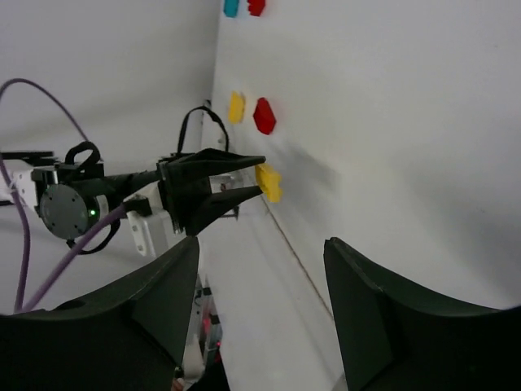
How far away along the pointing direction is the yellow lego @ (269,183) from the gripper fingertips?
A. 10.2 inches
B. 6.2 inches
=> B. 6.2 inches
